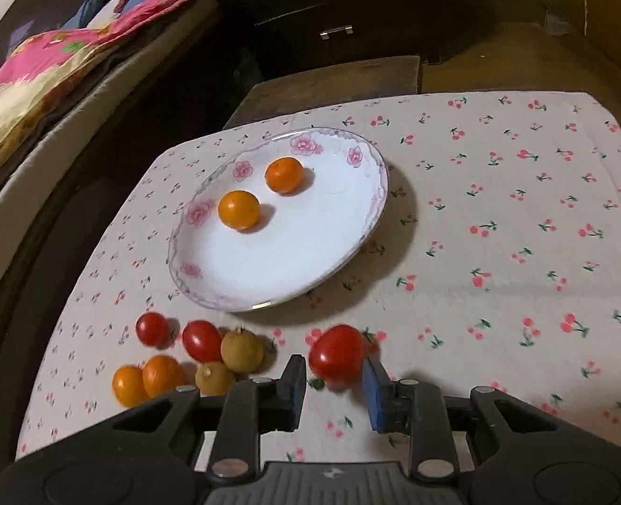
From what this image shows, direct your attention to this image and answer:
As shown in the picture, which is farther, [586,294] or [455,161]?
[455,161]

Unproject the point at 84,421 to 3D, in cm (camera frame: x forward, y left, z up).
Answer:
(24.8, 21.5, -15.0)

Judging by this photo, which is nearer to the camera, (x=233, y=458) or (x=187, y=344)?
(x=233, y=458)

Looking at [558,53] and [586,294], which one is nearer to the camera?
[586,294]

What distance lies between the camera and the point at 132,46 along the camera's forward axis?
55.8 cm

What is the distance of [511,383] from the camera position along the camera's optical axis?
0.161m

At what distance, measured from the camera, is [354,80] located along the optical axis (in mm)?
446

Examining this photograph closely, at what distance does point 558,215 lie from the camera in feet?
0.674

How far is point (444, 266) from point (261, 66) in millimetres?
1017

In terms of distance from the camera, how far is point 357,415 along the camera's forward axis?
18.5 centimetres

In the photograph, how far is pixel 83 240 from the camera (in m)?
0.436

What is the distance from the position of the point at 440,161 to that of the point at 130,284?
0.321 meters

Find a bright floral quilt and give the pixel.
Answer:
(48, 73)

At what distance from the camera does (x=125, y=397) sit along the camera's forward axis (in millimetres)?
219

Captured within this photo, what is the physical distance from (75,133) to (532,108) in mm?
598

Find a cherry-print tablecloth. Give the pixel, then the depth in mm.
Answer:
[517, 248], 206 mm

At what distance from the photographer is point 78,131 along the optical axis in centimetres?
43.4

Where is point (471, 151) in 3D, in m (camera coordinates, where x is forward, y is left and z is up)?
(0.272, -0.137, 0.091)

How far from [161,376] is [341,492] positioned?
20.6 centimetres
